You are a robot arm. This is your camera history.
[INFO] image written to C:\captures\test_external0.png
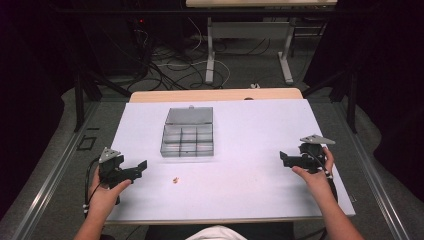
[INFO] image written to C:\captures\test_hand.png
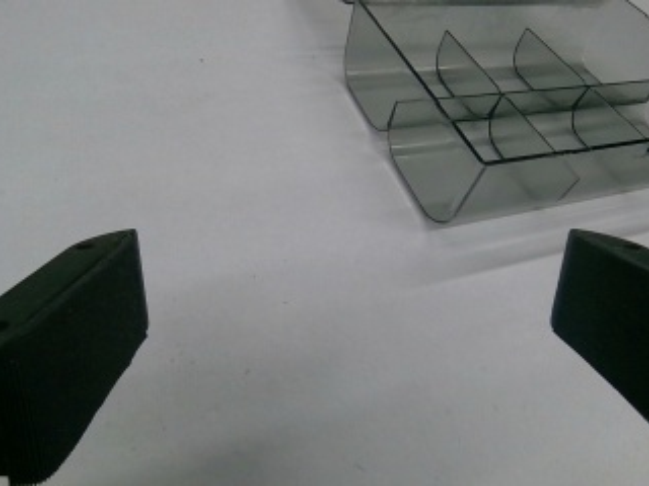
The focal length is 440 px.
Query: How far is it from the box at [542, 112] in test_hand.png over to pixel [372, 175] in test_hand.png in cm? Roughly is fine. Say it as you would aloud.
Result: eleven centimetres
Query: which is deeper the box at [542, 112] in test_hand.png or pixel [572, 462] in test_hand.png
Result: the box at [542, 112] in test_hand.png
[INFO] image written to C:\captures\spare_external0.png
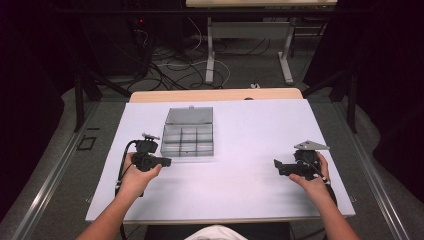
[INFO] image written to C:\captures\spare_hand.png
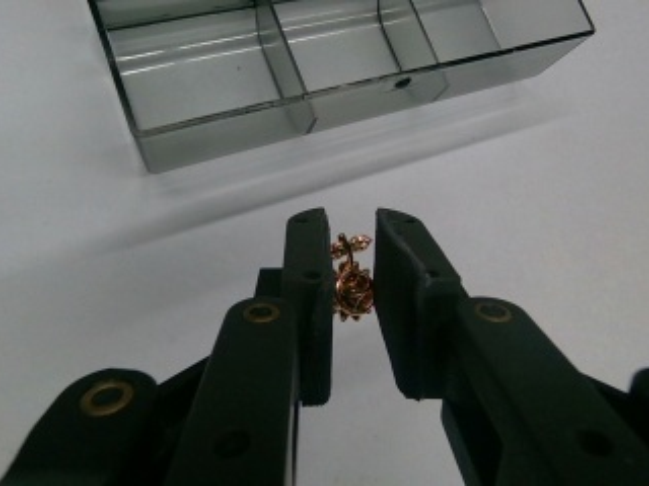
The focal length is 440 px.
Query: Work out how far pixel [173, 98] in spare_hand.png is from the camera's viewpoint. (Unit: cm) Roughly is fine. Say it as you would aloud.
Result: seventeen centimetres
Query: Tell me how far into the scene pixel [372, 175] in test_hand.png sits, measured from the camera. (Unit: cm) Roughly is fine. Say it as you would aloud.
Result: twenty-one centimetres
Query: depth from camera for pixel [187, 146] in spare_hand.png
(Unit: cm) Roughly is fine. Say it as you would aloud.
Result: fourteen centimetres
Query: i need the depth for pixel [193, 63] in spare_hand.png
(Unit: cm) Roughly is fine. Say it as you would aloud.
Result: eighteen centimetres
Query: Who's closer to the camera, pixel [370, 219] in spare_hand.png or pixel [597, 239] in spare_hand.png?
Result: pixel [370, 219] in spare_hand.png
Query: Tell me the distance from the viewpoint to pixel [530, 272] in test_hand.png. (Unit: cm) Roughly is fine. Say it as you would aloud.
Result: nineteen centimetres
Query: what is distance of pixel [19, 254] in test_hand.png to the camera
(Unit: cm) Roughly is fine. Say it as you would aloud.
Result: sixteen centimetres
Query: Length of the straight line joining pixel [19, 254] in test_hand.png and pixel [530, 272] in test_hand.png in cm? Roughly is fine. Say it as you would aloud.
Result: twenty centimetres
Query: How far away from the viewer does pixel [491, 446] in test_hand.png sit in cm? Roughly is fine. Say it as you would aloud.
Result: fourteen centimetres
